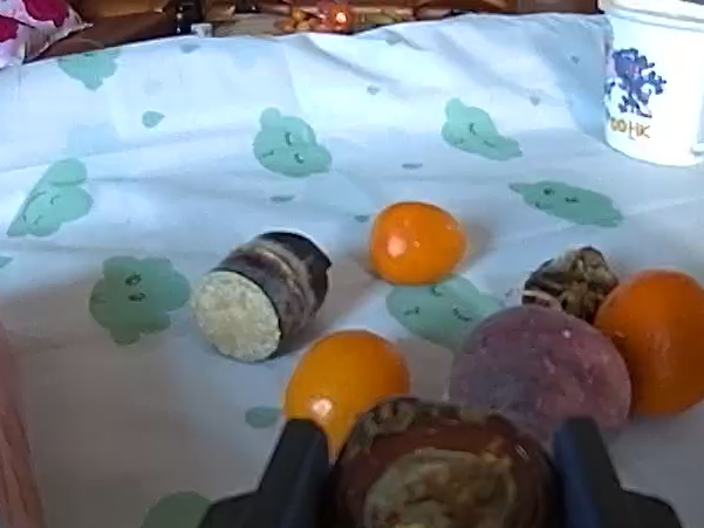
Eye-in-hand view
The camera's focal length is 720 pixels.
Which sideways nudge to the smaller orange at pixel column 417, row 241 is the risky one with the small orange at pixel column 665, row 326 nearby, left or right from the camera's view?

right

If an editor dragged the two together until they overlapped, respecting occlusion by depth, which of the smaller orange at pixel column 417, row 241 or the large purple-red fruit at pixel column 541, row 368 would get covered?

the smaller orange

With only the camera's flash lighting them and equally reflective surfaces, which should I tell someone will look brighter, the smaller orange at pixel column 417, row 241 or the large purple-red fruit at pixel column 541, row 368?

the large purple-red fruit

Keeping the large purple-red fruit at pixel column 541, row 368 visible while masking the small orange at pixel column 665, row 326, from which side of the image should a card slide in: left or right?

right

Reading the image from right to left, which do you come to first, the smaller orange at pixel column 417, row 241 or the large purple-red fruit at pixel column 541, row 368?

the large purple-red fruit

